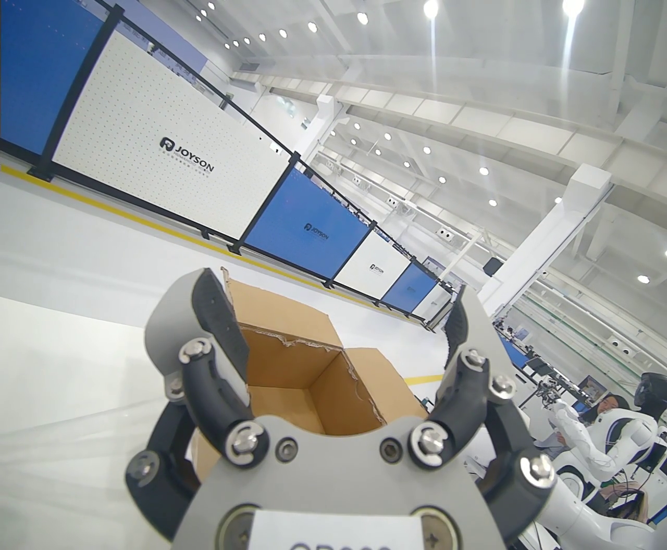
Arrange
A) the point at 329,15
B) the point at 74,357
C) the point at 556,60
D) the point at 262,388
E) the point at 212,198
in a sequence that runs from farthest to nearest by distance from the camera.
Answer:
the point at 329,15 > the point at 556,60 > the point at 212,198 > the point at 262,388 > the point at 74,357

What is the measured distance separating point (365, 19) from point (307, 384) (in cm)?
1099.8

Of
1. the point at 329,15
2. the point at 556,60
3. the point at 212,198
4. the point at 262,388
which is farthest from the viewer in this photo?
the point at 329,15

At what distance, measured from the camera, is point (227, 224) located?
8.011 ft

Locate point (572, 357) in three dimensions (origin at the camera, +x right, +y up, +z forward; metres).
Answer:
(7.646, -2.692, 7.729)

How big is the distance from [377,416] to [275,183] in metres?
2.391

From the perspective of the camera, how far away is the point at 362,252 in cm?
376.8

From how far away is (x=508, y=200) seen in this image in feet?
29.134

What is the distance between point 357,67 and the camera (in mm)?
9315

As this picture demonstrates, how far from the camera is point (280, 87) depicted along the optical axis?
9.706 m

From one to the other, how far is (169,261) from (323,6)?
10513mm

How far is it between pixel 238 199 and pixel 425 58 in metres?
9.463

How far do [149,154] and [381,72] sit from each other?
10.285 metres

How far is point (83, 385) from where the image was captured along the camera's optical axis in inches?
13.68

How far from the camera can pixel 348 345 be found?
8.685 ft

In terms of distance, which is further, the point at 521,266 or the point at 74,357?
the point at 521,266

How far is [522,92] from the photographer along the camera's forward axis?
704.4cm

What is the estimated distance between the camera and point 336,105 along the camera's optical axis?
9491mm

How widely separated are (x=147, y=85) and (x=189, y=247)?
3.827ft

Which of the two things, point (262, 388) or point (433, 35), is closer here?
point (262, 388)

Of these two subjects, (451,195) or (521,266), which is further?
(451,195)

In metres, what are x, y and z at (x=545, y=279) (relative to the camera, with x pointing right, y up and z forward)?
(7.378, -0.119, 8.662)

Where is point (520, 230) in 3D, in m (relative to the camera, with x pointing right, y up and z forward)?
(6.287, 1.577, 8.484)
